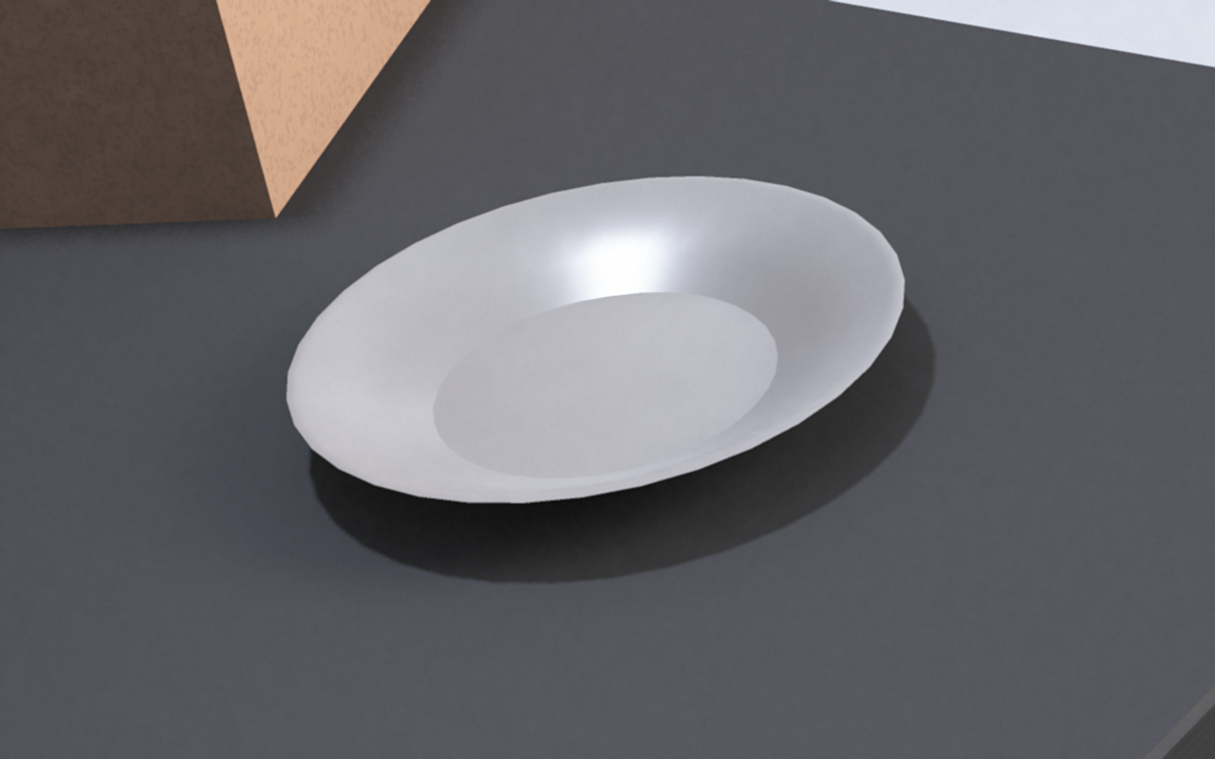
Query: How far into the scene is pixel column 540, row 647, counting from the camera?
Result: Roughly 75.1 cm
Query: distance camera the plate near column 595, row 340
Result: Roughly 86.7 cm
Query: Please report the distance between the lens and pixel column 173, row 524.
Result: Roughly 83.3 cm
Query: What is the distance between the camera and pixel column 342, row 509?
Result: Roughly 82.3 cm
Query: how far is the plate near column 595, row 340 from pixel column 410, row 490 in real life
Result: Roughly 10.4 cm
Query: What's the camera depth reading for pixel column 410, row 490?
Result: Roughly 78.3 cm
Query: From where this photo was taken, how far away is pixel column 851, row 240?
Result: Roughly 85.7 cm
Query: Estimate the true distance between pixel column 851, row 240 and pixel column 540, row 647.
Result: Roughly 17.0 cm
